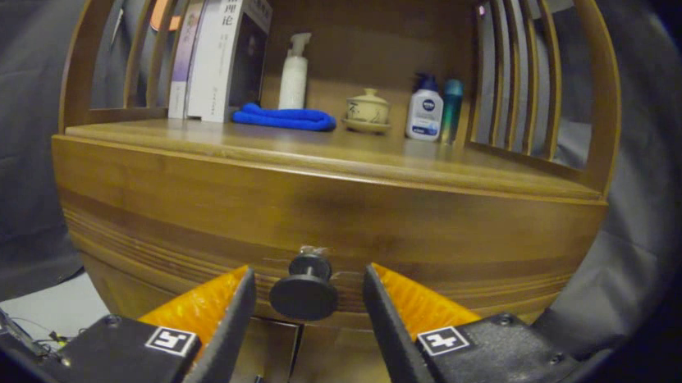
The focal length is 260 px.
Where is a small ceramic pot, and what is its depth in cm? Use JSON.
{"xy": [367, 107], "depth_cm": 39.3}
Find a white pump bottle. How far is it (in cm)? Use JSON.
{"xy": [294, 73], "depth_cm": 42.4}
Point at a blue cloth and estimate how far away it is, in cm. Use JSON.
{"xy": [312, 120], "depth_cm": 35.3}
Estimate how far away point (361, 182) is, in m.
0.138
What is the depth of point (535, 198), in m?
0.130
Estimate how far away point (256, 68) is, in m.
0.429
